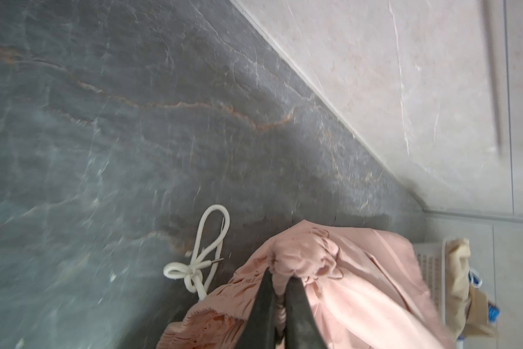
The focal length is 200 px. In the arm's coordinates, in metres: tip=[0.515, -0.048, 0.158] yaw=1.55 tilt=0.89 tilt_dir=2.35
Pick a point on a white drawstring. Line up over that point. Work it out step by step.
White drawstring: pixel (201, 259)
Where the gripper would land: (188, 236)
Gap right in the picture ≈ 0.014 m
Gap up in the picture ≈ -0.023 m
Picture right, in the arm's axes = (cos(yaw), sin(yaw)) = (cos(1.55), sin(1.55)) = (0.021, 1.000)
Picture up, in the arm's axes = (-sin(yaw), cos(yaw)) = (-1.000, 0.021)
Move = gap right × picture right + gap up × picture up = 0.014 × (0.021, 1.000) + (-0.023) × (-1.000, 0.021) = (0.023, 0.014) m
New position = tip + move = (0.515, -0.048) + (0.023, 0.014) = (0.538, -0.034) m
Distance to move = √(0.023² + 0.014²) = 0.027 m
Lined up to begin with (within 0.02 m)? 0.027 ≥ 0.02, so no
